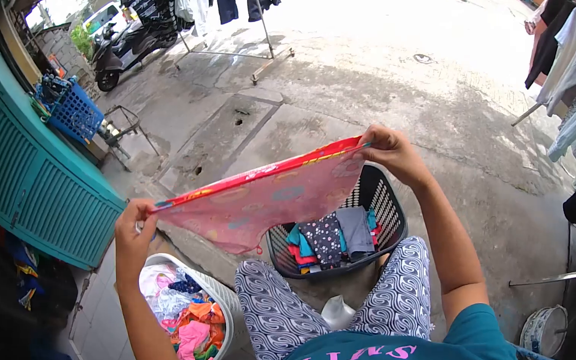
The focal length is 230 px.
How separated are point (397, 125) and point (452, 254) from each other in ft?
4.276

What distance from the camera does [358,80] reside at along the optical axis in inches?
66.14

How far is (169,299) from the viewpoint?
2.105 ft

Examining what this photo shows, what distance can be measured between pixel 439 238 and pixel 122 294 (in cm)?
48.5

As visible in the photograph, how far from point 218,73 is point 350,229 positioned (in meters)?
2.129

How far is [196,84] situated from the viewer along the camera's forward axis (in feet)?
7.114

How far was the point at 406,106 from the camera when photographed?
146.9 cm

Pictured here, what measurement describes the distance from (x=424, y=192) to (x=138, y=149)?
183.3cm

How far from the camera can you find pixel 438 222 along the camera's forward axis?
292 millimetres

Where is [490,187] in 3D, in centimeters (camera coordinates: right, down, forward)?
(119.2, 4.1, 98.8)

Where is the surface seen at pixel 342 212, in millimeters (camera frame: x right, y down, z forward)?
(224, 134, 932)

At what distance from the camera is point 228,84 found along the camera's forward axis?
1989 mm

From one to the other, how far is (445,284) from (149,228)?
1.488 ft

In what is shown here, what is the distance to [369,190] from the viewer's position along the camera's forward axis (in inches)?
34.99

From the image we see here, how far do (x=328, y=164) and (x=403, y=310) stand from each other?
0.387 meters

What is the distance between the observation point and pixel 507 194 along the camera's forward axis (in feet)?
3.000

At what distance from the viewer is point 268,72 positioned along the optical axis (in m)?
1.941

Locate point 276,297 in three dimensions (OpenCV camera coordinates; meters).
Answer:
(-0.030, 0.282, 0.513)
